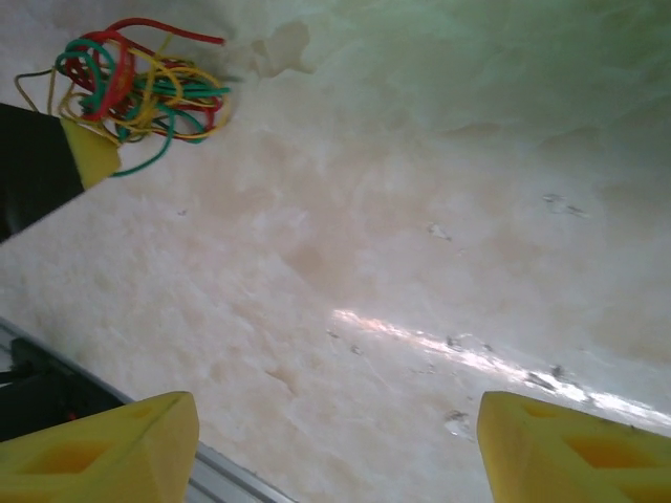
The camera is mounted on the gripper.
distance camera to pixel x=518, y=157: 170 millimeters
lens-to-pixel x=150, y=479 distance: 74 millimeters
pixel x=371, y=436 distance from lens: 232 millimeters
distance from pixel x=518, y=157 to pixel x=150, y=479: 167 millimeters
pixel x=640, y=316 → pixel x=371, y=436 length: 145 millimeters
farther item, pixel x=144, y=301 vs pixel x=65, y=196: pixel x=144, y=301
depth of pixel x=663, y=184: 147 millimeters
